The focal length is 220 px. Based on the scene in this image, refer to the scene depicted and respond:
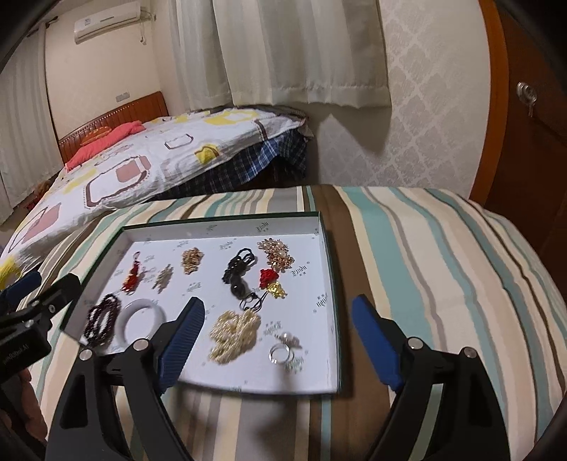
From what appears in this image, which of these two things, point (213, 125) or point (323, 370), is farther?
point (213, 125)

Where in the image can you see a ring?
(279, 353)

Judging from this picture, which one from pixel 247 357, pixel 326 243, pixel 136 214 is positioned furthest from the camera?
pixel 136 214

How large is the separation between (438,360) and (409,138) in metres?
0.75

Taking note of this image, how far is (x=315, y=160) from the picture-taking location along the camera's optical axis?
0.96 metres

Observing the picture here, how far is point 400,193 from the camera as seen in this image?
0.39 metres

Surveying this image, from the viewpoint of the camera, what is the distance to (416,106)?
0.48 metres

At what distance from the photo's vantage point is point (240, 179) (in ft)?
2.62

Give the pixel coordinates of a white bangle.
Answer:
(140, 319)

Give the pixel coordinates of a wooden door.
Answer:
(532,124)

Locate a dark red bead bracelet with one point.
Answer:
(101, 319)

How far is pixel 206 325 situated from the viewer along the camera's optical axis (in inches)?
8.11

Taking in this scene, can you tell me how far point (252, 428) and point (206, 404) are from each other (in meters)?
0.04

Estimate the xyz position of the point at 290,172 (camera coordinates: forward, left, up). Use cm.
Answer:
(103.5, -6.9, 35.1)

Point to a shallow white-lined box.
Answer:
(329, 319)

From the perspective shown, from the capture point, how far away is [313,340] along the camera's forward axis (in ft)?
0.60

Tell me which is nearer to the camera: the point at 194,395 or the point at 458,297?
the point at 194,395

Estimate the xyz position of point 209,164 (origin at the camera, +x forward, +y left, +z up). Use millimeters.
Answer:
(679, 229, 266)

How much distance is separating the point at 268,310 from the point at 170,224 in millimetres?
200

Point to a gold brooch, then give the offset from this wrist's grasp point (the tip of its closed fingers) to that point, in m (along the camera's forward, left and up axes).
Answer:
(192,259), offset (0.150, 0.116, 0.014)

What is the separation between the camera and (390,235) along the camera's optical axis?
26.9 centimetres

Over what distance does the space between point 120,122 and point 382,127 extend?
260.2cm

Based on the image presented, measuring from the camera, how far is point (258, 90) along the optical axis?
2.674ft
